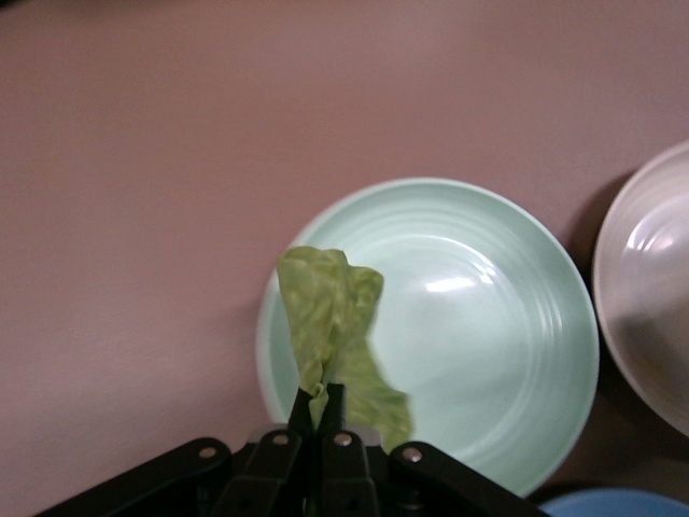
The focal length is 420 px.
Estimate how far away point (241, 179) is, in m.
0.27
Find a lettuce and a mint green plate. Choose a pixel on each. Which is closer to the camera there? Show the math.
Lettuce: pixel (324, 312), depth ≈ 15.2 cm
Mint green plate: pixel (484, 324), depth ≈ 25.2 cm
Depths: 15.2 < 25.2
Answer: lettuce
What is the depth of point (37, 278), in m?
0.26
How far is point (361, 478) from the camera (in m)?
0.10
